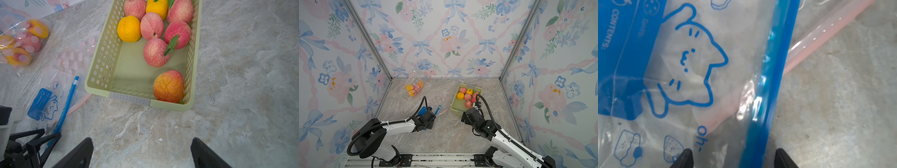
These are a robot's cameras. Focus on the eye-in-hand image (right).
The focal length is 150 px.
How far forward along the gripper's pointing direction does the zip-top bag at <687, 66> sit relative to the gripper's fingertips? 3.2 cm or so.
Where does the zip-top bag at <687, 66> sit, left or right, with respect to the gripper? Hmm, left.
